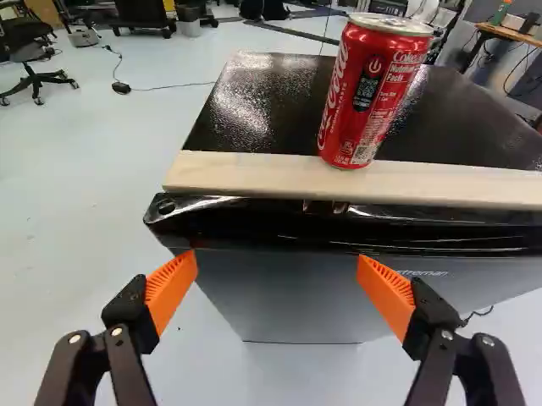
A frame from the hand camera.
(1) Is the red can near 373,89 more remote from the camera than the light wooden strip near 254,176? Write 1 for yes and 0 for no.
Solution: 0
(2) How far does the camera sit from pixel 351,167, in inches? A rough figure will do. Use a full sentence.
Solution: From where the picture was taken, pixel 351,167 is about 7 in away.
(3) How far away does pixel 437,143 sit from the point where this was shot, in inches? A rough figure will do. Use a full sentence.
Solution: The distance from the camera to pixel 437,143 is 9 in.
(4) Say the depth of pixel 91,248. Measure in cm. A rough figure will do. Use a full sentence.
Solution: Pixel 91,248 sits 93 cm from the camera.
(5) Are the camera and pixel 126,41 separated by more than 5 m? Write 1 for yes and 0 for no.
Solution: 0
